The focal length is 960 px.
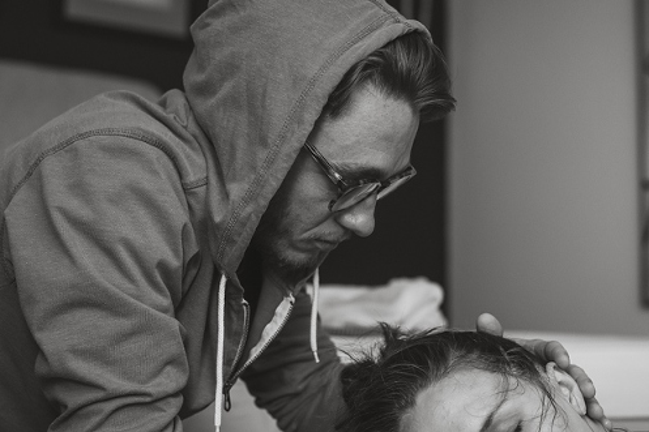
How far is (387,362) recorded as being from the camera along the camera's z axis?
1268 mm

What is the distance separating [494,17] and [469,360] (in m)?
3.78

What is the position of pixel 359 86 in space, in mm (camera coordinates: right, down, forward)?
(50, -184, 1374)

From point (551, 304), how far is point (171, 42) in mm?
2023

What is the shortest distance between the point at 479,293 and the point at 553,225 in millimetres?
567

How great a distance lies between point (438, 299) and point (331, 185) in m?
1.35

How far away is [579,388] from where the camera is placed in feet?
4.21

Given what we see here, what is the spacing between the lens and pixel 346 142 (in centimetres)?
137

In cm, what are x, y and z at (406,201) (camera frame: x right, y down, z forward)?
(40, -7, 467)

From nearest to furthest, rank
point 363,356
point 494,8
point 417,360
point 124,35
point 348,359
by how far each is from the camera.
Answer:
1. point 417,360
2. point 363,356
3. point 348,359
4. point 124,35
5. point 494,8

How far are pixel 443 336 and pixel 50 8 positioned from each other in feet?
9.51

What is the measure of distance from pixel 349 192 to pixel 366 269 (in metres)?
3.10

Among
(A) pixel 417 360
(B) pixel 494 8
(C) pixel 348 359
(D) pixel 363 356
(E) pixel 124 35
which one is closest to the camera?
(A) pixel 417 360

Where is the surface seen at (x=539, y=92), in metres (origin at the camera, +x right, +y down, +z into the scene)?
(1.00, -0.57, 4.44)

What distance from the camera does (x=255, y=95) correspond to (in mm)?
1333

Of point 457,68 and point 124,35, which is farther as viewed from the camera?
point 457,68

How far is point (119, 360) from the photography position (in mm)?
1114

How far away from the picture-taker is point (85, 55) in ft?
12.4

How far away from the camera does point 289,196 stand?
4.53 feet

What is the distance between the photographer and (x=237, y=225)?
1285 millimetres

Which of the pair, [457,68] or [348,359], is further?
[457,68]

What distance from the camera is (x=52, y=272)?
1.14 meters
